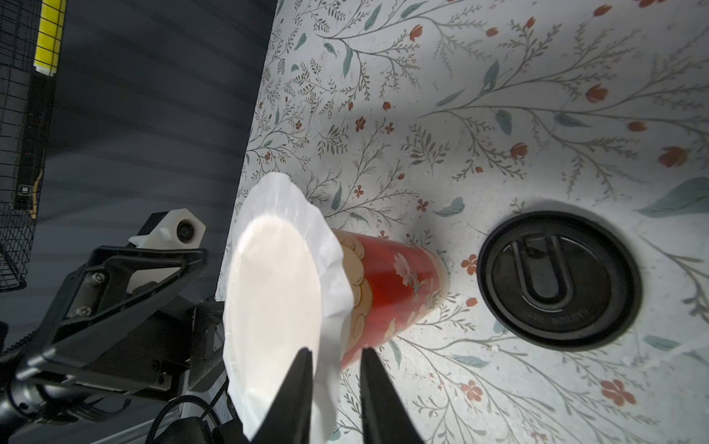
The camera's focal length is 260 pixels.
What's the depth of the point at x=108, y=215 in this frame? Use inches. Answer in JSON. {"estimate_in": 16.6}
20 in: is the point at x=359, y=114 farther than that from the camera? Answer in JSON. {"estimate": false}
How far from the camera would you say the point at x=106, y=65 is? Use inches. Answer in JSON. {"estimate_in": 14.5}
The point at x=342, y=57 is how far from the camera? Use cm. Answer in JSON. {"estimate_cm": 35.5}
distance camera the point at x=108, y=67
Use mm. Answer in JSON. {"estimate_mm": 370}
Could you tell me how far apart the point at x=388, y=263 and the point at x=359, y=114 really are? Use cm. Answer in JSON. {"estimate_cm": 22.5}
